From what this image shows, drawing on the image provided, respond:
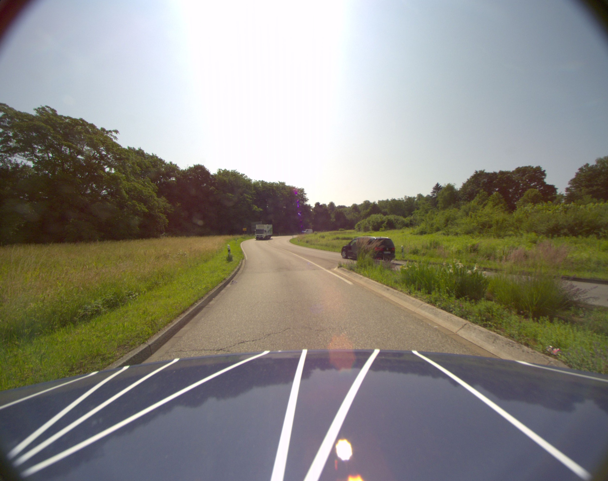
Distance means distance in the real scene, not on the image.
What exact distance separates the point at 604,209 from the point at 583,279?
17577 millimetres

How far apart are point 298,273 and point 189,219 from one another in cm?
5978

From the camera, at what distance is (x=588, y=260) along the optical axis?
30.2ft

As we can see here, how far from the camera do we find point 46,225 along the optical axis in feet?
96.9

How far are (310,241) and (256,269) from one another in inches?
1000

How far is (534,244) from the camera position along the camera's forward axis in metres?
14.1

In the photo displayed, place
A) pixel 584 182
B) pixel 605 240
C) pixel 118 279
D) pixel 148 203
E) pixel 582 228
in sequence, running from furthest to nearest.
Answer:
1. pixel 584 182
2. pixel 148 203
3. pixel 582 228
4. pixel 605 240
5. pixel 118 279

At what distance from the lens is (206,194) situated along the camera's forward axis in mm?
63543

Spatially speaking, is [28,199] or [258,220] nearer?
[28,199]

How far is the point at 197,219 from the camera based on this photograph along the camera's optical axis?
6350cm

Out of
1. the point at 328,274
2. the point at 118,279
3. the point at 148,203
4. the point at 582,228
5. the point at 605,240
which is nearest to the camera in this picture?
the point at 118,279

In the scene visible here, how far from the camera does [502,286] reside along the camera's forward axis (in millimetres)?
4351

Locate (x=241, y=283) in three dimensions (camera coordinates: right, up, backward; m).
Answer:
(-2.44, -1.56, -8.15)

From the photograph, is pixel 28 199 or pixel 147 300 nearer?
pixel 147 300

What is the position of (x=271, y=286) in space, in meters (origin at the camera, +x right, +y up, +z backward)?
(-1.19, -1.53, -7.47)

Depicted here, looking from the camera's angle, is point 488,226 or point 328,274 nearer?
point 328,274

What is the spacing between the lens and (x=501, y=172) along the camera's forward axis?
7026cm

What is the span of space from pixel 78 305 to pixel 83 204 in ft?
136

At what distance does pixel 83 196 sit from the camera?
33.3 m

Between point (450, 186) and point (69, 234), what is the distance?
9894cm

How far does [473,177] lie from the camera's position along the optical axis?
7484cm

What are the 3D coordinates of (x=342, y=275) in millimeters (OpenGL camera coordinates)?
(1541, -1377, -8924)

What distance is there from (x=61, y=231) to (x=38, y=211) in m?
4.11
